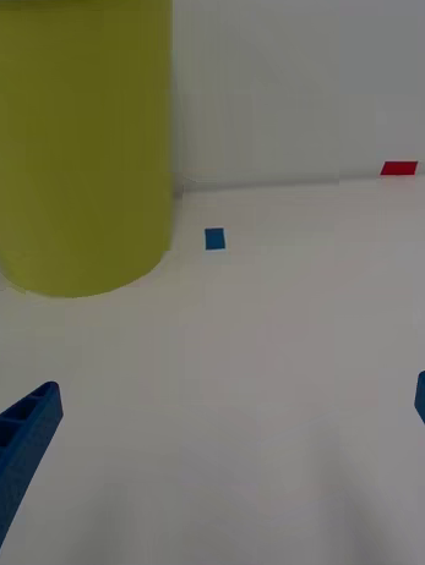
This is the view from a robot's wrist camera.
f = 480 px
Q1. How far from the camera would you say point (x=168, y=294) is?
A1. 41.0 centimeters

Q2. Along the viewing direction, how far away is point (x=179, y=472)?
A2. 28.2 centimeters

Q3. Tell me the distance from the viewpoint to point (x=87, y=44).
A3. 28.4 centimeters

Q4. Compare point (x=116, y=12) with point (x=17, y=391): which one is closer to the camera?
A4. Point (x=116, y=12)

Q5. Please tell me the depth of point (x=190, y=404) as seen from the camera.
A5. 32.0 centimeters

Q6. Find out if point (x=349, y=378) is farther than 79 centimeters from the camera
A6. Nope

